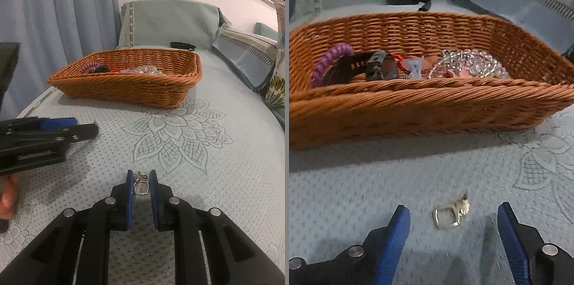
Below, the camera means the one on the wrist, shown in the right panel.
Is the gap between the camera and the small gold earring at <452, 215> smaller than 0.16m? Answer: Yep.
please estimate depth for pixel <492, 185>
Report lengths in meters. Answer: About 0.144m from the camera.
If I'm looking through this camera, how far away is pixel <423, 280>, in meters? Answer: It's 0.099m away.
